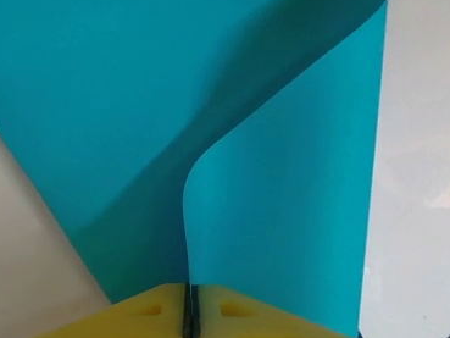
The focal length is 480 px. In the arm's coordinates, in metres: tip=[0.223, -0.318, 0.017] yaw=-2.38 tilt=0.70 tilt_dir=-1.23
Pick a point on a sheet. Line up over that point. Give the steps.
Sheet: pixel (103, 31)
Going straight down, the gripper lands at: (177, 298)
Offset right in the image ≈ -0.018 m
Offset up in the image ≈ 0.056 m
Image right, in the arm's axes = (cos(yaw), sin(yaw)) = (cos(-2.38), sin(-2.38)) = (-0.724, -0.690)
Image up, in the arm's axes = (-sin(yaw), cos(yaw)) = (0.690, -0.724)
Move = offset right × image right + offset up × image up = -0.018 × (-0.724, -0.690) + 0.056 × (0.690, -0.724) = (0.052, -0.028) m
New position = tip + move = (0.223, -0.318) + (0.052, -0.028) = (0.275, -0.346) m
Length of the move = √(0.052² + (-0.028)²) = 0.059 m
Lined up to begin with (within 0.02 m)? 0.059 ≥ 0.02, so no
